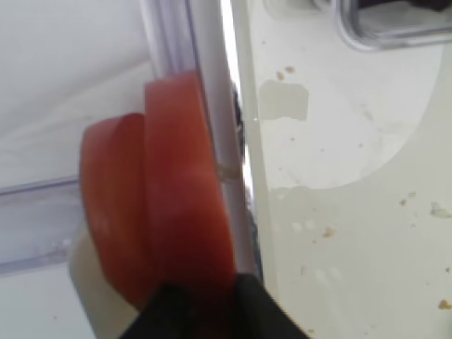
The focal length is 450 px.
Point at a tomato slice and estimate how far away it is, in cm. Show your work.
Location: (111, 157)
Edge pixels: (109, 119), (125, 297)
Span in the image = √((125 − 109)² + (297 − 119)²) = 179 px
Physical span ≈ 4.6 cm
Depth = focal length × physical span / span in the image = 450 × 4.6 / 179 = 11.6 cm
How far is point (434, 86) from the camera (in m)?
0.160
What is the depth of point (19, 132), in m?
0.158
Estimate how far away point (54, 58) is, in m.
0.149
